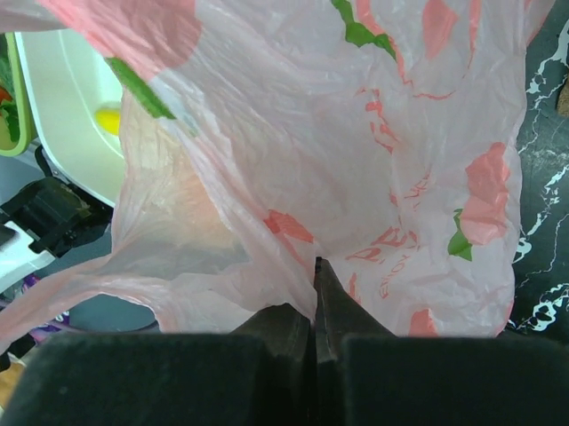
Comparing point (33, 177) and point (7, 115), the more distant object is point (33, 177).
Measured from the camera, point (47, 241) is 44.3cm away.
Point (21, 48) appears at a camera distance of 40.6cm.
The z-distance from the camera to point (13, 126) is 52.8cm.
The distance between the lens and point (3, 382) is 118.2cm.
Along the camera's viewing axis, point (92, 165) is 50.5cm out.
